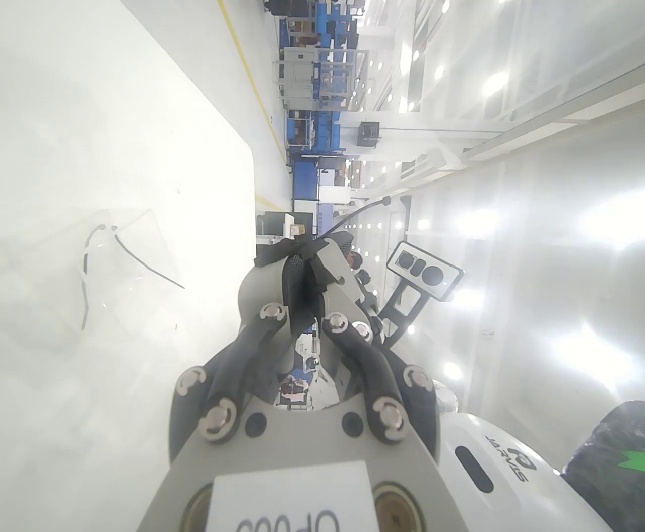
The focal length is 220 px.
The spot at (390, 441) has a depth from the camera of 5.7 cm.
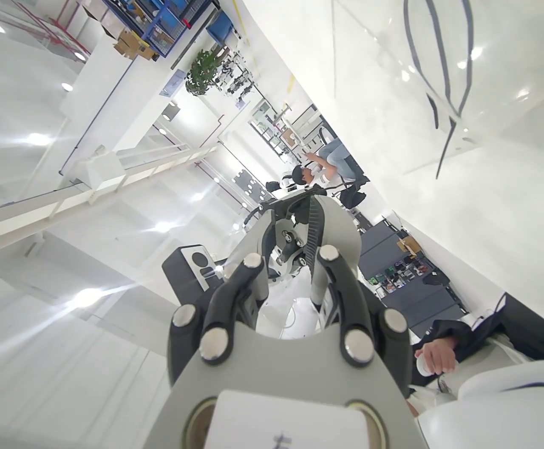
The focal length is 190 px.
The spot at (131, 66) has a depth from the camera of 396.3 cm.
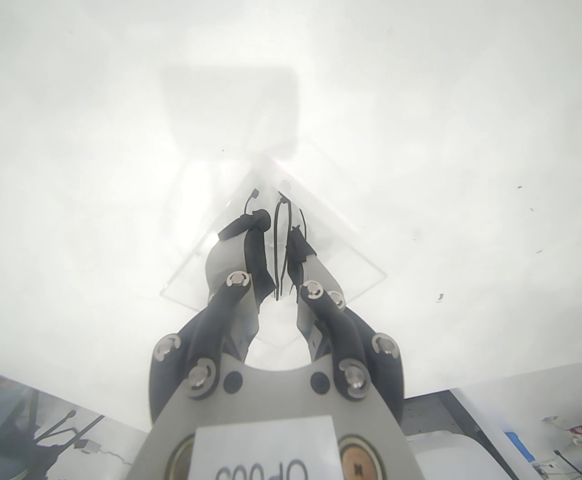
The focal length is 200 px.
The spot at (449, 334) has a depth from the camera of 21.8 cm.
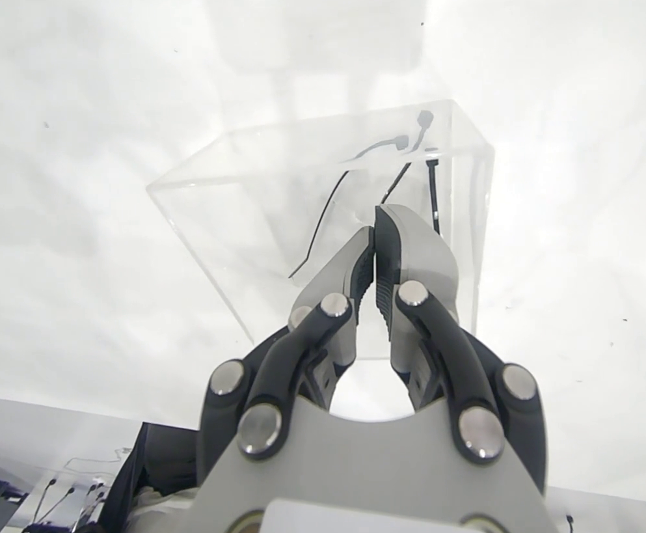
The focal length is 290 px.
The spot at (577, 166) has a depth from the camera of 9.3 cm.
